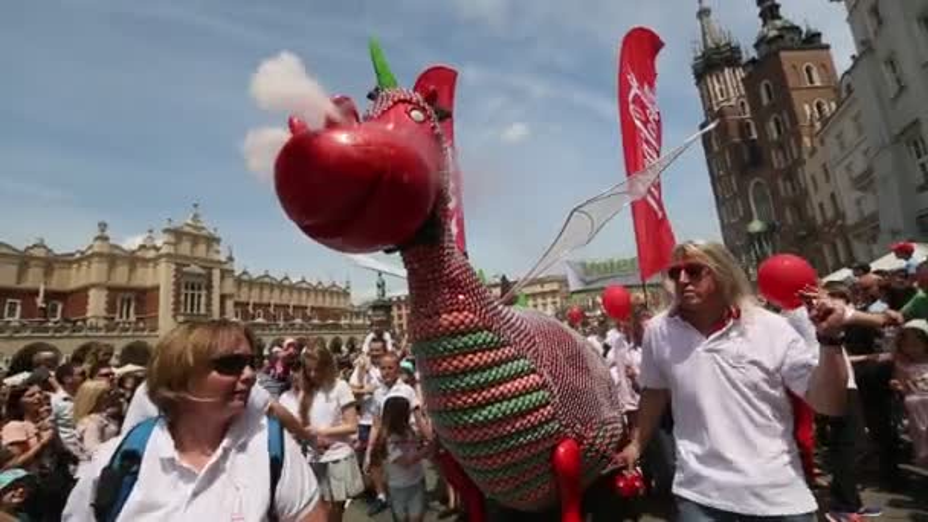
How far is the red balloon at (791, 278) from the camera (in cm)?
237.5
